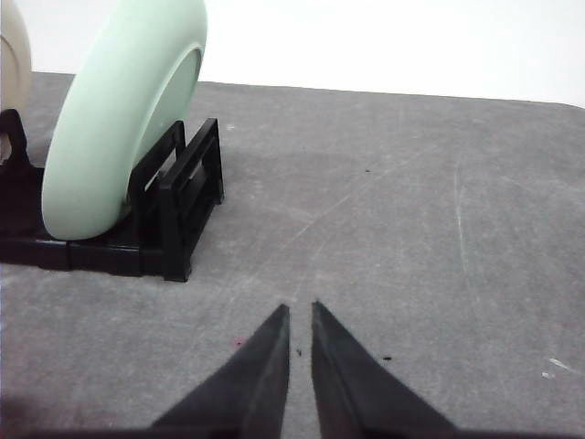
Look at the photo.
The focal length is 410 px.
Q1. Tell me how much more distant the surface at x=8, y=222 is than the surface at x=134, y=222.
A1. about 5.5 cm

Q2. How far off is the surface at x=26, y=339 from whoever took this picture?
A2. about 24.8 cm

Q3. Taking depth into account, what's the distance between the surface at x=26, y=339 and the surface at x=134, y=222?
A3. about 9.3 cm

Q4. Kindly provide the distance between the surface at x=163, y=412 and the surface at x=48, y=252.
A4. about 15.2 cm

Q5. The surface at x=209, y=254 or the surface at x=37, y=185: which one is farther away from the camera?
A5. the surface at x=37, y=185

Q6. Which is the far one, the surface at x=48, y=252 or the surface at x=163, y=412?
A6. the surface at x=48, y=252

